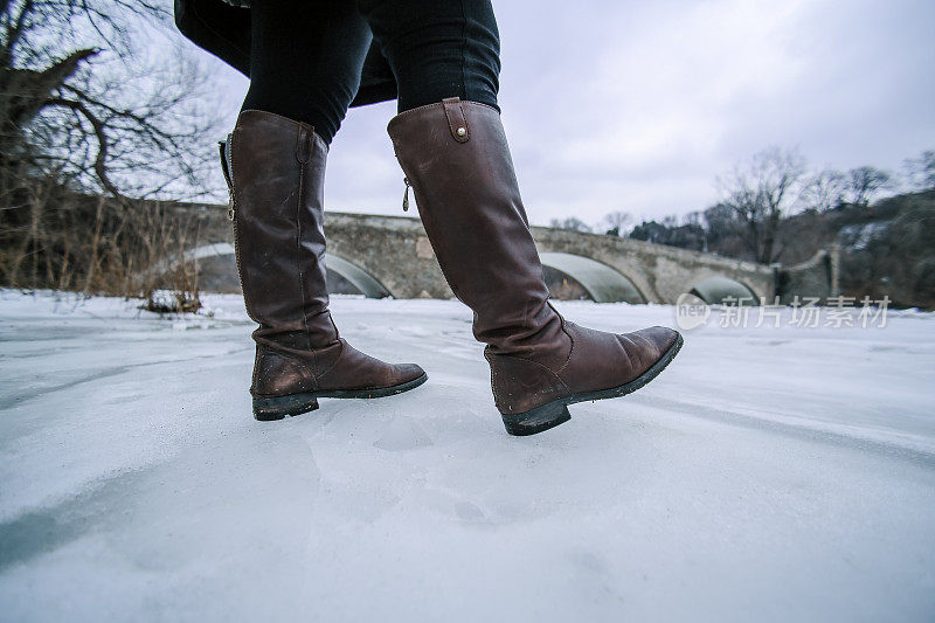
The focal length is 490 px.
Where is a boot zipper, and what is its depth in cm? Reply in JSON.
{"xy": [234, 215], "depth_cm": 74.1}
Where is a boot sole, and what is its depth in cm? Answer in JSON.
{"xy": [560, 405], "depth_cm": 65.8}
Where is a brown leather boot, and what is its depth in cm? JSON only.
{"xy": [510, 271], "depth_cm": 65.3}
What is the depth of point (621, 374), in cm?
69.2
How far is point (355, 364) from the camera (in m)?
0.768
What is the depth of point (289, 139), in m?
0.732
